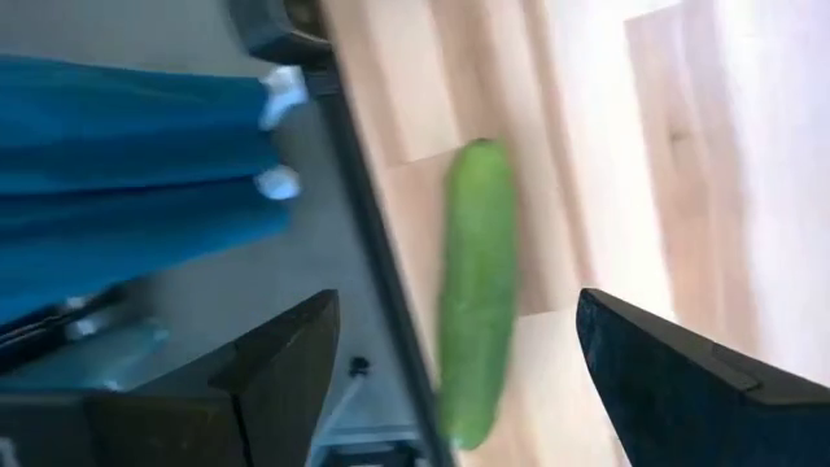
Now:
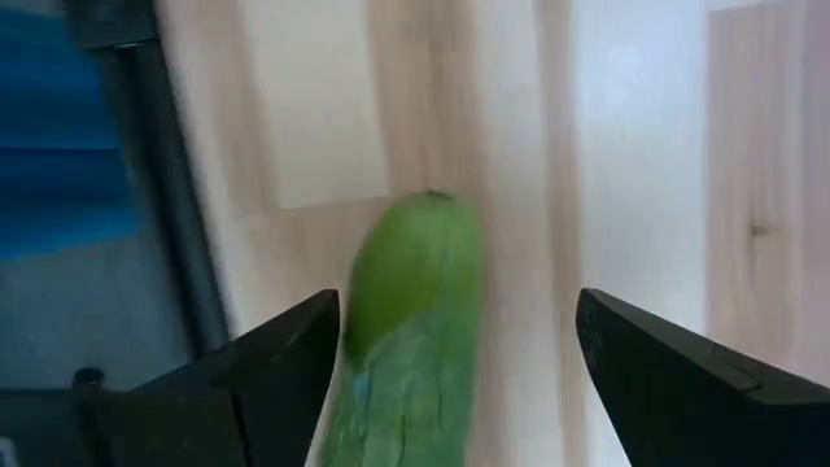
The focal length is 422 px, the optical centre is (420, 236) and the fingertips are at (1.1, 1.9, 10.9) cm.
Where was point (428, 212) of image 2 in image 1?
[483, 154]
